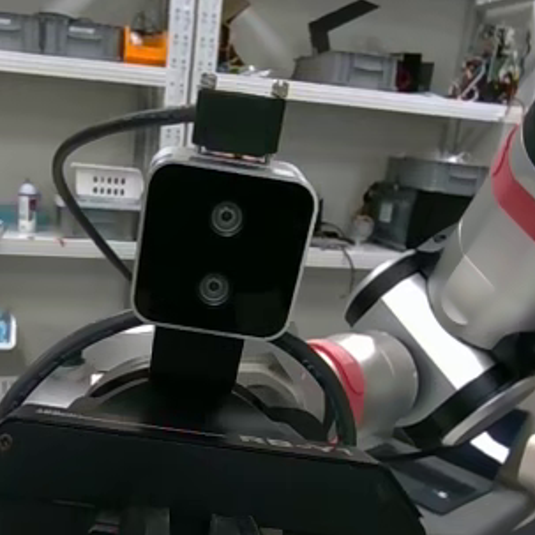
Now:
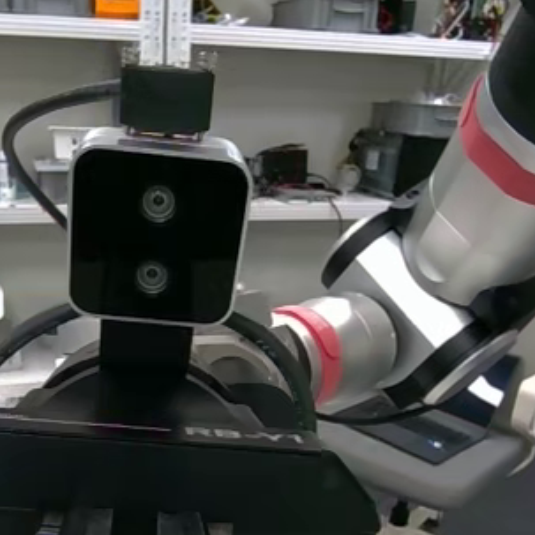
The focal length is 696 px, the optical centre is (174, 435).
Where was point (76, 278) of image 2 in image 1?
[142, 285]
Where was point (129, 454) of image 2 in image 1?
[193, 462]
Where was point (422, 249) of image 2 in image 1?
[448, 292]
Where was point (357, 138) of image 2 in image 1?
[372, 191]
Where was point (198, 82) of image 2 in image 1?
[269, 107]
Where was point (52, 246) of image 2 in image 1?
[67, 279]
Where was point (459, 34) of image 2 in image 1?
[475, 96]
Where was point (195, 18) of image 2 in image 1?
[219, 68]
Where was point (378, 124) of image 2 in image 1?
[393, 178]
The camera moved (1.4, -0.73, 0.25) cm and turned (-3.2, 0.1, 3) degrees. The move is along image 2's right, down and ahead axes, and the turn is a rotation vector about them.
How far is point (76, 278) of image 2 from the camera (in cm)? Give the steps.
In image 1: (142, 285)
Lens distortion: small
Corrected for the turn = (142, 285) rotated by (3.2, -0.1, -3) degrees = (131, 246)
Disparity in x = 131 − 76 = 55 px
Pixels from centre = 131 − 174 = -43 px
Depth = (focal length × move right − pixels from centre × move ahead) ÷ disparity = (696 × 1.4 − (-43) × 0.25) ÷ 55 = (974.4 − (-10.75)) ÷ 55 = 985.15 ÷ 55 = 17.9 cm
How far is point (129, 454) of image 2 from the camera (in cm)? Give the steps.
In image 1: (193, 462)
Lens distortion: small
Corrected for the turn = (193, 462) rotated by (3.2, -0.1, -3) degrees = (192, 422)
Disparity in x = 192 − 129 = 63 px
Pixels from centre = 192 − 174 = 18 px
Depth = (focal length × move right − pixels from centre × move ahead) ÷ disparity = (696 × 1.4 − 18 × 0.25) ÷ 63 = (974.4 − 4.5) ÷ 63 = 969.9 ÷ 63 = 15.4 cm
